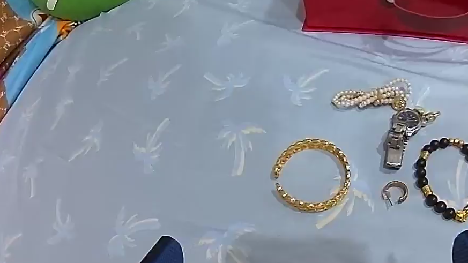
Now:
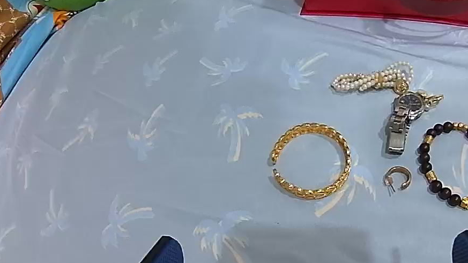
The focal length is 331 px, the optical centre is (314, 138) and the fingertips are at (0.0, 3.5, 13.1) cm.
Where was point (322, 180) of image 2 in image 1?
[323, 194]
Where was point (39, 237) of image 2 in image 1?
[45, 245]
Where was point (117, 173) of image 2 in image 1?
[123, 185]
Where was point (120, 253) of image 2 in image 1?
[126, 261]
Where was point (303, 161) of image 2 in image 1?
[304, 175]
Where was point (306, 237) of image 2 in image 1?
[306, 248]
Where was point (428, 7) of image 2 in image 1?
[426, 24]
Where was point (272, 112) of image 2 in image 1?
[274, 127]
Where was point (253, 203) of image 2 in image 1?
[256, 216]
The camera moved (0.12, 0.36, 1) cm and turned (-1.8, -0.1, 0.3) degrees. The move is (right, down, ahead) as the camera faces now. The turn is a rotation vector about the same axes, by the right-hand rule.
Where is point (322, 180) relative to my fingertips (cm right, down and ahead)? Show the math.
Same point in image 1: (323, 194)
Lens distortion: small
Without the rotation = (323, 194) rotated by (1.8, 0.1, -0.3) degrees = (324, 183)
Shift in y = 183 - 180 = 3 px, too small to triangulate
Depth ≈ 22.9 cm
Right of the camera = (x - centre x) * depth / focal length = (322 - 314) * 22.9 / 331 = 0.6 cm
Down from the camera = (y - centre y) * depth / focal length = (180 - 138) * 22.9 / 331 = 2.9 cm
Offset = (right, down, depth) - fingertips = (0.6, 2.9, 22.9) - (0.0, 3.5, 13.1) = (0.6, -0.6, 9.8) cm
If I closed now, would that point be between the fingertips? no
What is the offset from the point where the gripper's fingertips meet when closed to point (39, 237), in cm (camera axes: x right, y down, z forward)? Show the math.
Same point in image 1: (45, 245)
Lens distortion: too large to triangulate
Depth ≈ 21.0 cm
Right of the camera ≈ -24.8 cm
Down from the camera ≈ 8.8 cm
Offset = (right, down, depth) - fingertips = (-24.8, 8.8, 21.0) - (0.0, 3.5, 13.1) = (-24.8, 5.3, 7.9) cm
If I closed now, would that point be between the fingertips? no
